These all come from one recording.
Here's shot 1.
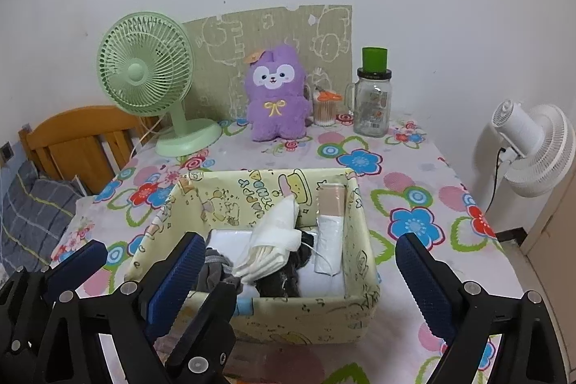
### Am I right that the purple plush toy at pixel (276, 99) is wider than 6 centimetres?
yes

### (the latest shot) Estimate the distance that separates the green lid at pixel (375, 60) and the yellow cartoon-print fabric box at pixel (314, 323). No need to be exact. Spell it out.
forty-four centimetres

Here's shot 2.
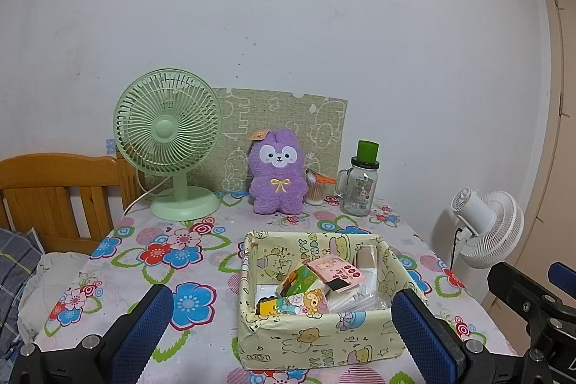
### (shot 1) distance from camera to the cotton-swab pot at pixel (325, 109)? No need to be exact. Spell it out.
fifty-five centimetres

